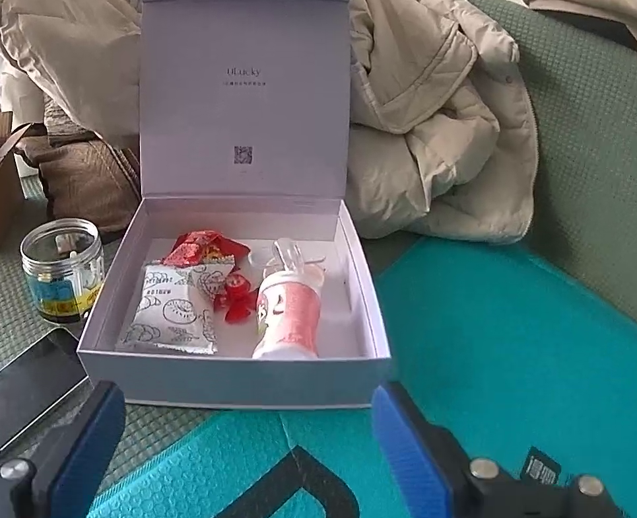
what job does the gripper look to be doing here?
Probably packing or unpacking small items in a box.
Give me the depth of the teal mat at pixel (549,380). (in centimetres)
34.8
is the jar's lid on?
No, it's open.
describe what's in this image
A two-jaw gripper faces an open lidded box holding a few wrapped packets and a pink and white bottle, with a clear jar, a teal mat and a beige padded fabric item around it.
